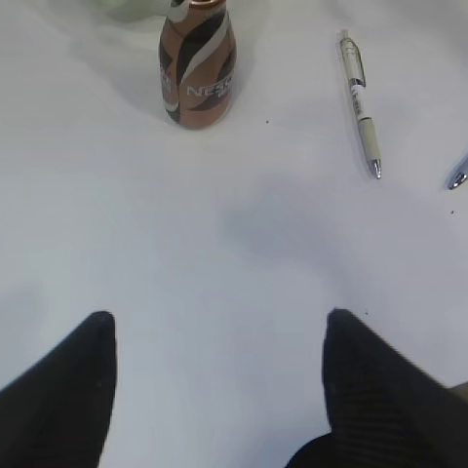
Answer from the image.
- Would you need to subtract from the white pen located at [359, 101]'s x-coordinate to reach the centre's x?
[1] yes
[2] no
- 1
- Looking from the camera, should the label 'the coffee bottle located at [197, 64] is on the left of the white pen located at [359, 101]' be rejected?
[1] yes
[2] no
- 2
